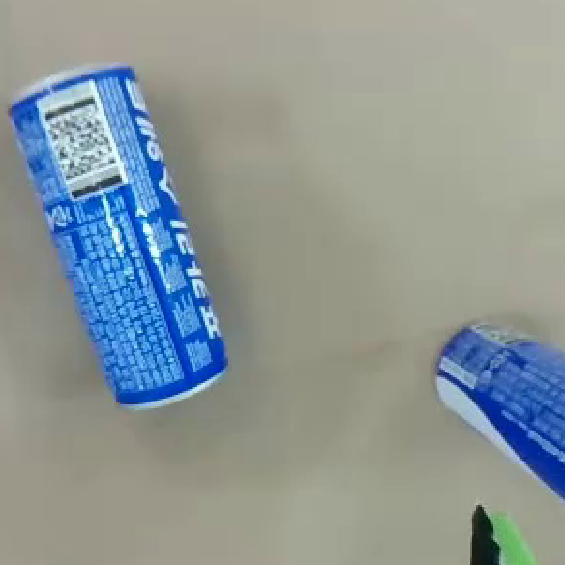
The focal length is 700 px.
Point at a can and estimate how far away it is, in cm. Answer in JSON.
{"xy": [88, 140], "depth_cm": 24.2}
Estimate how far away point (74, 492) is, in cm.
33.2
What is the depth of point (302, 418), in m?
0.337
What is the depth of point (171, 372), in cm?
27.0
